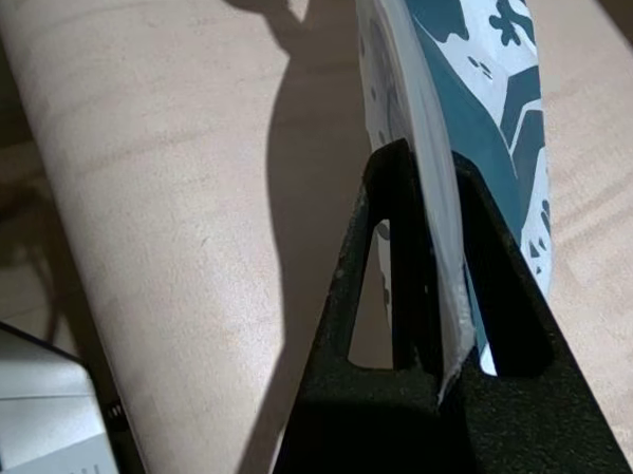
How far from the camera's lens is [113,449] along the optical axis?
2.057 ft

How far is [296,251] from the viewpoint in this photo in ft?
0.66

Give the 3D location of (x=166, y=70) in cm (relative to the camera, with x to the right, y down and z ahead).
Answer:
(-4.9, -5.4, 22.0)

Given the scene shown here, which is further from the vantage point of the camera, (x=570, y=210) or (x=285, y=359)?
(x=570, y=210)

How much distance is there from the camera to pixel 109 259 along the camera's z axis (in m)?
0.20

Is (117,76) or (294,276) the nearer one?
(294,276)

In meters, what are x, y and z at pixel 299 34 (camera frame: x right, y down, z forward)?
(-0.006, -0.071, 0.234)

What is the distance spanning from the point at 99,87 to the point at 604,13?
0.20 metres

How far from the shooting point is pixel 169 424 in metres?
0.19

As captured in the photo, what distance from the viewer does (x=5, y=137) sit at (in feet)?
3.48

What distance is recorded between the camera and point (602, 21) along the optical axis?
264 millimetres

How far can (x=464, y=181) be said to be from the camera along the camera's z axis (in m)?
0.11

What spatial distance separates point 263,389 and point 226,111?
8.8 centimetres

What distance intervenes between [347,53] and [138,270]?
10.2cm

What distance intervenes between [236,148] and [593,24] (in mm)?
157

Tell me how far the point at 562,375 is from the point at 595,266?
14.7cm

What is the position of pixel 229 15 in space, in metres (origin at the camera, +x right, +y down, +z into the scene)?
(-0.030, -0.077, 0.233)

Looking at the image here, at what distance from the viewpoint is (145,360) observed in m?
0.19

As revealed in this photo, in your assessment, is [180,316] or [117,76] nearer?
[180,316]

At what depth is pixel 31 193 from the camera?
1.03 metres
